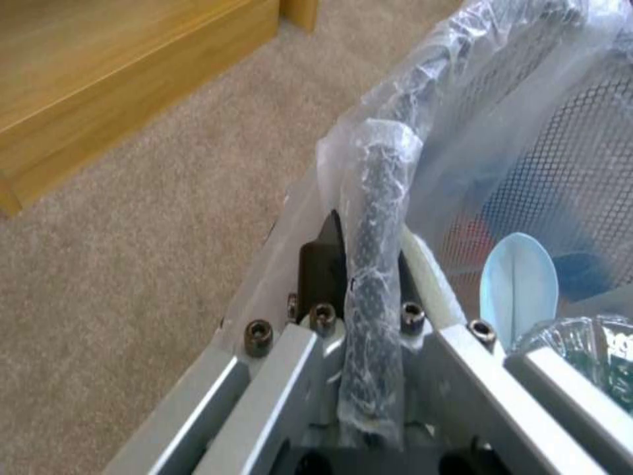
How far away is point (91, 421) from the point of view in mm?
320

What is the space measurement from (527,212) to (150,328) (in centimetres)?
38.3

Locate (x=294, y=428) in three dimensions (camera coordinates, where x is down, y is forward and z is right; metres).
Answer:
(0.034, 0.077, -0.005)

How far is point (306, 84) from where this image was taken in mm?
667

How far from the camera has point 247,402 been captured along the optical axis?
0.231ft

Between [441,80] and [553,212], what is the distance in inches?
5.05

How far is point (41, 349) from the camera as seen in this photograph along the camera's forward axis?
13.46 inches

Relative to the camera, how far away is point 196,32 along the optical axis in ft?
1.76

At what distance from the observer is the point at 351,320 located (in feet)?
0.30

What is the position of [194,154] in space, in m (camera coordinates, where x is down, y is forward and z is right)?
(-0.101, 0.515, -0.196)

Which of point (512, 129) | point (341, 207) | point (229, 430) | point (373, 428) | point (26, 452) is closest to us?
point (229, 430)

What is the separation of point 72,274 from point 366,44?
2.323 ft

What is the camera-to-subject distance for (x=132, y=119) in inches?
19.50

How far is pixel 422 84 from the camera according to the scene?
0.379ft

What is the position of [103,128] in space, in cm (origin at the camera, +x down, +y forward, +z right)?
(-11.9, 46.2, -30.8)

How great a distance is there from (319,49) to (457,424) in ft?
2.46

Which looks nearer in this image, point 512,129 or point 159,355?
point 512,129

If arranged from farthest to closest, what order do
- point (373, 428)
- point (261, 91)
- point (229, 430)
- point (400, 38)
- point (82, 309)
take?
point (400, 38), point (261, 91), point (82, 309), point (373, 428), point (229, 430)

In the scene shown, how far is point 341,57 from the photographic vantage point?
0.74 meters

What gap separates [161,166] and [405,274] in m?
0.47

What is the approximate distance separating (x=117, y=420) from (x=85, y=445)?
0.097 ft

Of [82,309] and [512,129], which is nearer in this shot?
[512,129]

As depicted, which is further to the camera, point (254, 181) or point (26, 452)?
point (254, 181)
